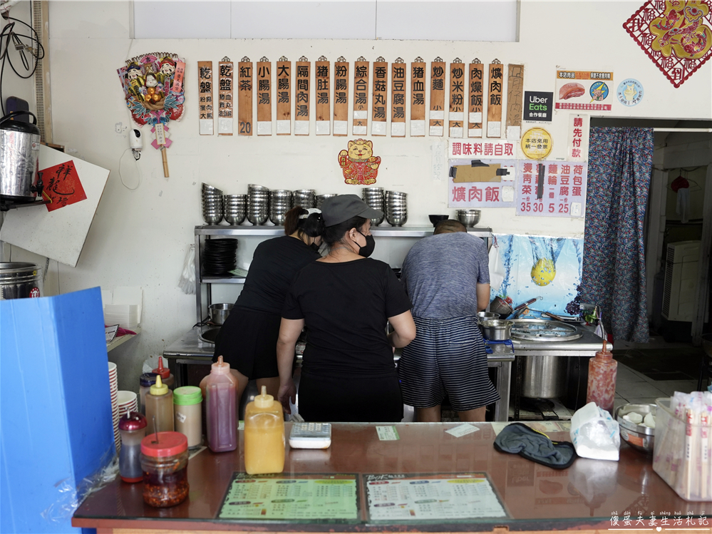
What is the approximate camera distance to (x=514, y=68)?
12.4ft

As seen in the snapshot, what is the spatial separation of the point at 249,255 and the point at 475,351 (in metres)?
1.94

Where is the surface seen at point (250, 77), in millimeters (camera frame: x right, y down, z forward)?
(-779, -1401, 3722)

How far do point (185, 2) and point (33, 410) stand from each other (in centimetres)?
340

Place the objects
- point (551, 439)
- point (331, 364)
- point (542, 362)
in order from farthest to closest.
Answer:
point (542, 362)
point (331, 364)
point (551, 439)

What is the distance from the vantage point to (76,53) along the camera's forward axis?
3721mm

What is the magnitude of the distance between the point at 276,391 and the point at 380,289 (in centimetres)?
116

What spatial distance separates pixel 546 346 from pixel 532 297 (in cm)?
76

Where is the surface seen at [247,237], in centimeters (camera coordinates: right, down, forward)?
(-84, -23, 391)

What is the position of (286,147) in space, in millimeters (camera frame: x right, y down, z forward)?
(-526, -901, 3791)

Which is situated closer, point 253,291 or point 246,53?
point 253,291

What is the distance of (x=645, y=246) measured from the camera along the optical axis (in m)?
7.05

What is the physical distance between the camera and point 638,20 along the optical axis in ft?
12.4

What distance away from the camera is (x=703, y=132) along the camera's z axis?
6.21 metres

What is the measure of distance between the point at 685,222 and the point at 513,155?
415cm

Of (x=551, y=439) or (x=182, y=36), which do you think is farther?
(x=182, y=36)

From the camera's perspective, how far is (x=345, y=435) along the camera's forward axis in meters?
1.72

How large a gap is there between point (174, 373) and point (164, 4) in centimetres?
267

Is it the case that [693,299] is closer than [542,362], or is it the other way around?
[542,362]

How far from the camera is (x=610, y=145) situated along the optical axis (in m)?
4.17

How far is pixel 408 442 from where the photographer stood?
1690 millimetres

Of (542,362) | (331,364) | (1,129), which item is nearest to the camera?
(331,364)

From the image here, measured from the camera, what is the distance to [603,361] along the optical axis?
1722 millimetres
